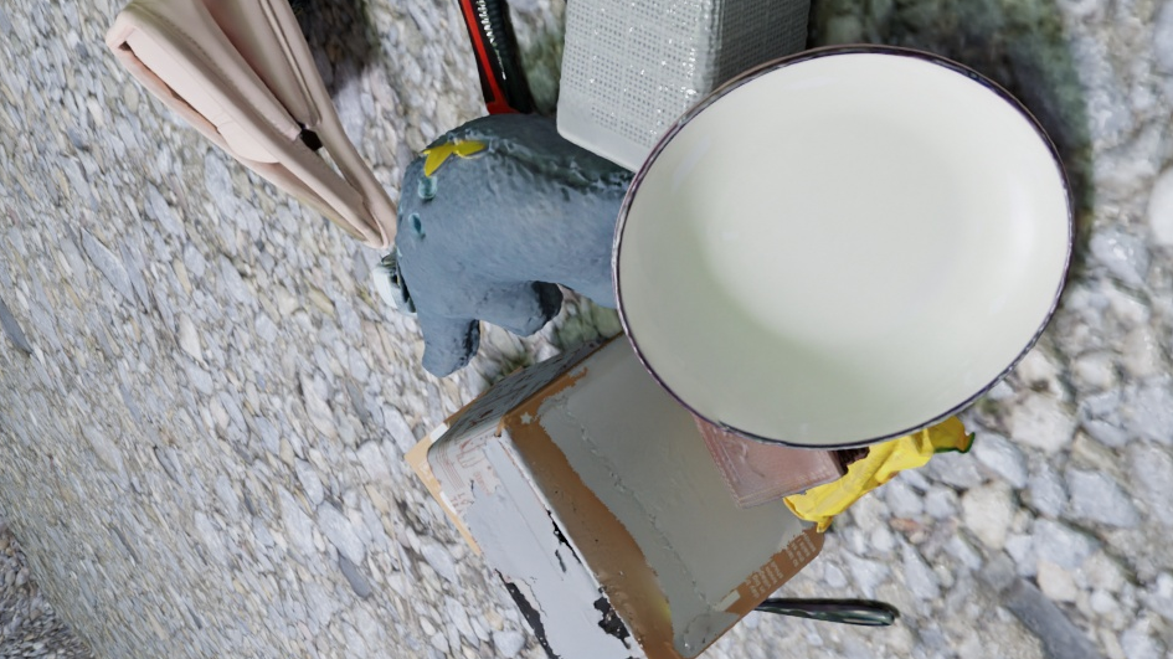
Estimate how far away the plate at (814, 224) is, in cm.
48.7
